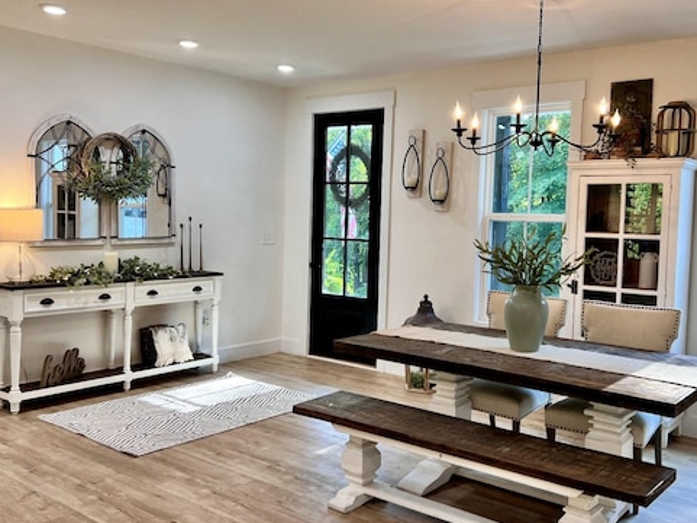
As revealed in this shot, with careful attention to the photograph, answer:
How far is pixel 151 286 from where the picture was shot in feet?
16.9

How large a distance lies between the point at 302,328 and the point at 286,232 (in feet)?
3.15

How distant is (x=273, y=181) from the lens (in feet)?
21.1

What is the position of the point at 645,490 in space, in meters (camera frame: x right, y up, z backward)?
(1.03, -0.80, -2.25)

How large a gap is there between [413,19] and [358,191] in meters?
2.28

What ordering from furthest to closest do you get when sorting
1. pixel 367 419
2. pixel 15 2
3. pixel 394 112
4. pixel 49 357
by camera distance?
1. pixel 394 112
2. pixel 49 357
3. pixel 15 2
4. pixel 367 419

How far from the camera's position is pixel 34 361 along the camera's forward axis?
16.0ft

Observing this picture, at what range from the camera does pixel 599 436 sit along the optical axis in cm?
289

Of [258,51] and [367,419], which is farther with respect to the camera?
[258,51]

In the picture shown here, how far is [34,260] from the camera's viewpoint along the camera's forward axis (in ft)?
15.8

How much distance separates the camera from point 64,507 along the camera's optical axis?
3.15 metres

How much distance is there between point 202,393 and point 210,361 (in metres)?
0.59

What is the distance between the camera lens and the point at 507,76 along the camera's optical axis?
4.97 meters

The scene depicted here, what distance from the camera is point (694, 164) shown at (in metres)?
3.99

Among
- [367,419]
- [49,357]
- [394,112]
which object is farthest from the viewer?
[394,112]

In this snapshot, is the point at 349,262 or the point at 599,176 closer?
the point at 599,176

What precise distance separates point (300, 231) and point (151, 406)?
236cm

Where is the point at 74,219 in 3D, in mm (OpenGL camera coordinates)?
(-2013, 312, -4984)

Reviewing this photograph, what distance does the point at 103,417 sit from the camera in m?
4.44

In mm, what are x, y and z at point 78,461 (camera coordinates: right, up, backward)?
(-1470, -1093, -3719)

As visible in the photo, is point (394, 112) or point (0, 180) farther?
point (394, 112)

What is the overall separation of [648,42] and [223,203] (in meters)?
3.70

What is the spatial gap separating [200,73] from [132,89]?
0.67 metres
